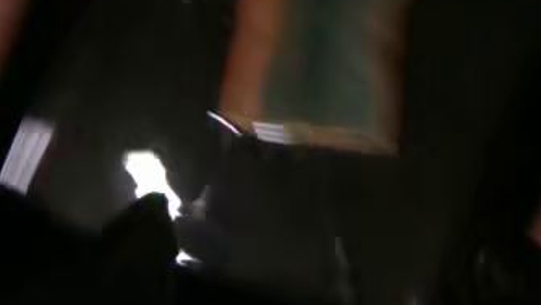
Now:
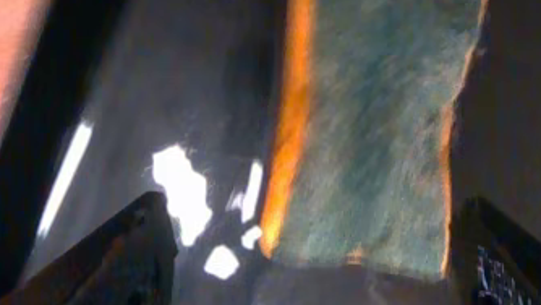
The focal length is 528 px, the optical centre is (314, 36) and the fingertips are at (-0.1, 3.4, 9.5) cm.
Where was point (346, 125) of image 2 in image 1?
[301, 17]
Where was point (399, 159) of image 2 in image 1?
[346, 47]
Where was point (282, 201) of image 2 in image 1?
[254, 84]
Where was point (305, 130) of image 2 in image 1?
[266, 22]
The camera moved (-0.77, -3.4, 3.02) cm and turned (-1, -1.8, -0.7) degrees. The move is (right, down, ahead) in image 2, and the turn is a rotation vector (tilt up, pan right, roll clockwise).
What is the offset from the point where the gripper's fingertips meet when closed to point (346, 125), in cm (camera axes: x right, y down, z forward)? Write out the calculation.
Same point in image 1: (301, 17)
Lens distortion: small
Corrected for the turn = (301, 17) rotated by (1, 1.8, 0.7) degrees = (318, 8)
Shift in y = 8 - 125 = -117 px
Pixels from centre = 8 - 36 = -28 px
Depth = (focal length · move down - pixels from centre · move ahead) / shift = (528 · (-3.4) - (-28) · 3.02) / (-117) = (-1795.2 - (-84.56)) / (-117) = -1710.64 / (-117) = 14.6 cm
Right of the camera = (x - centre x) · depth / focal length = (346 - 314) · 14.6 / 528 = 0.9 cm
Down from the camera = (y - centre y) · depth / focal length = (125 - 36) · 14.6 / 528 = 2.5 cm
From the fingertips = (right, down, depth) - fingertips = (0.9, 2.5, 14.6) - (-0.1, 3.4, 9.5) = (1.0, -0.9, 5.1) cm
Is that point where the fingertips would close? no
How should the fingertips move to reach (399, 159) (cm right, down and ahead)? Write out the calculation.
Same point in image 1: (346, 47)
Lens distortion: small
Corrected for the turn = (346, 47) rotated by (1, 1.8, 0.7) degrees = (363, 38)
Shift in y = 38 - 159 = -121 px
Pixels from centre = 38 - 36 = 2 px
Depth = (focal length · move down - pixels from centre · move ahead) / shift = (528 · (-3.4) - 2 · 3.02) / (-121) = (-1795.2 - 6.04) / (-121) = -1801.24 / (-121) = 14.9 cm
Right of the camera = (x - centre x) · depth / focal length = (399 - 314) · 14.9 / 528 = 2.4 cm
Down from the camera = (y - centre y) · depth / focal length = (159 - 36) · 14.9 / 528 = 3.5 cm
From the fingertips = (right, down, depth) - fingertips = (2.4, 3.5, 14.9) - (-0.1, 3.4, 9.5) = (2.5, 0.1, 5.4) cm
Is that point where the fingertips would close? no
